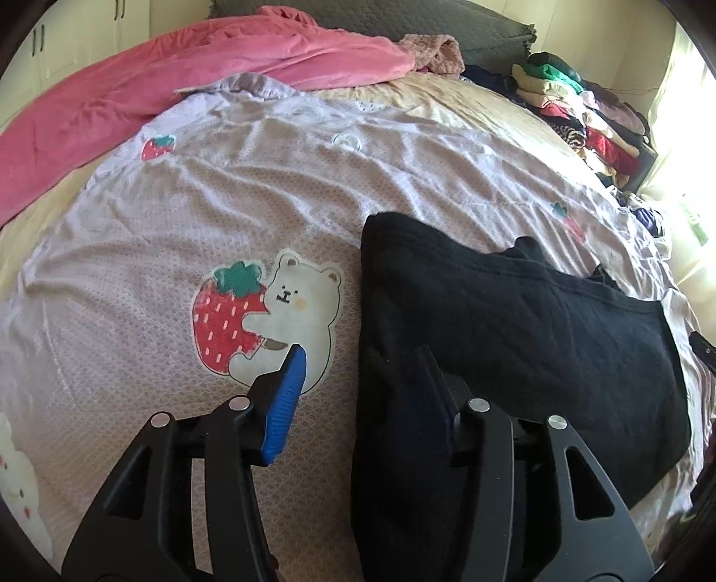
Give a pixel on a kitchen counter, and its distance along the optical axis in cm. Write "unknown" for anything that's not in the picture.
unknown
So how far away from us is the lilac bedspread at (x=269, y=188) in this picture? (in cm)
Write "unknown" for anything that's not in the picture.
21.3 centimeters
